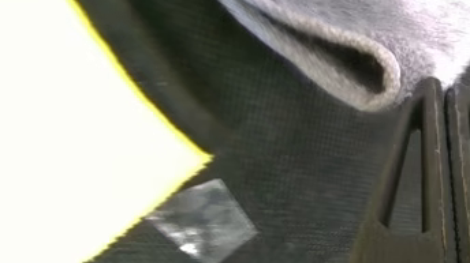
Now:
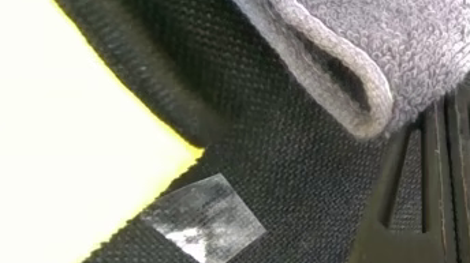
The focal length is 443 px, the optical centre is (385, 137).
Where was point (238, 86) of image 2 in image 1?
[236, 102]
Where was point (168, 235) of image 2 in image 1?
[171, 233]
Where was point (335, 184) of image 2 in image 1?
[319, 191]
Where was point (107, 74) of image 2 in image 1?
[130, 88]
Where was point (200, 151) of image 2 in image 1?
[209, 157]
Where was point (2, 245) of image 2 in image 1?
[33, 236]
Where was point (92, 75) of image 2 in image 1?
[117, 89]
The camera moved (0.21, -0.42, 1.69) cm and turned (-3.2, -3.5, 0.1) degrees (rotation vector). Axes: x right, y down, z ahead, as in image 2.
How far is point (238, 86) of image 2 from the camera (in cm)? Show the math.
Same point in image 1: (236, 102)
Lens distortion: small
Without the rotation = (236, 102) rotated by (3.2, 3.5, -0.1) degrees = (265, 78)
Shift in x = 265 - 238 = 27 px
Pixels from centre = 265 - 385 = -120 px
Depth = (focal length * move right - pixels from centre * move ahead) / shift = (443 * 0.21 - (-120) * 1.69) / 27 = (93.03 - (-202.8)) / 27 = 295.83 / 27 = 11.0 cm
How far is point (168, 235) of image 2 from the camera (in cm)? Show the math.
Same point in image 1: (171, 233)
Lens distortion: small
Without the rotation = (171, 233) rotated by (3.2, 3.5, -0.1) degrees = (206, 206)
Shift in x = 206 - 168 = 38 px
Pixels from centre = 206 - 385 = -179 px
Depth = (focal length * move right - pixels from centre * move ahead) / shift = (443 * 0.21 - (-179) * 1.69) / 38 = (93.03 - (-302.51)) / 38 = 395.54 / 38 = 10.4 cm
